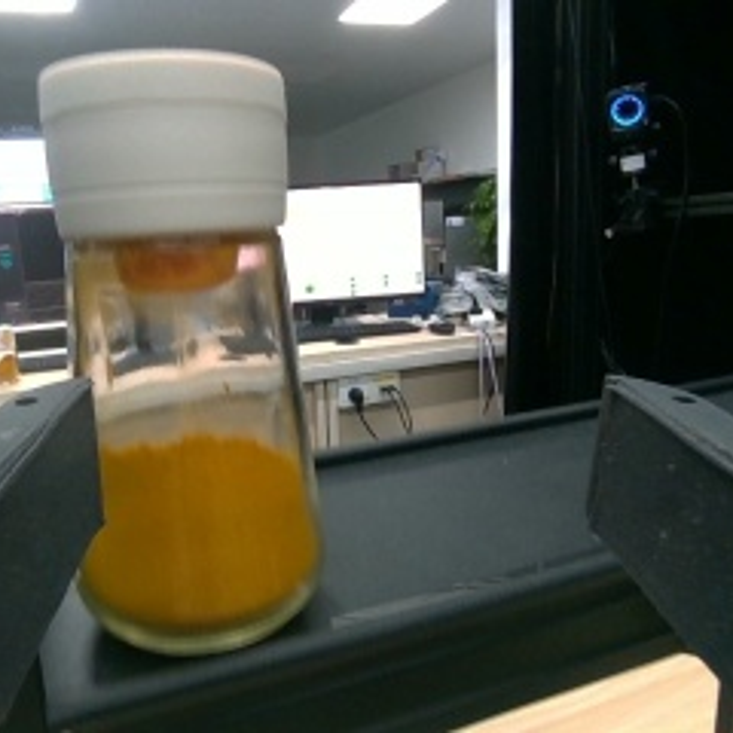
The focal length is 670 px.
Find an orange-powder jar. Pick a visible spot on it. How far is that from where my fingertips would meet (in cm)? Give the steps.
Where the fingertips would meet: pixel (349, 412), depth ≈ 11.4 cm
Orange-powder jar: pixel (187, 358), depth ≈ 13.5 cm
Ahead = object depth - fingertip depth = 13.5 - 11.4 = 2.1 cm
Right of the fingertips ≈ -3.1 cm
Down from the fingertips ≈ -0.9 cm
Total distance = √(ahead² + right² + down²) = √(2.1² + (-3.1)² + (-0.9)²) = 3.9 cm
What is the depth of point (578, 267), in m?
1.163
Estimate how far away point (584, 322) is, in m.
1.193
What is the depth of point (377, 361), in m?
1.504
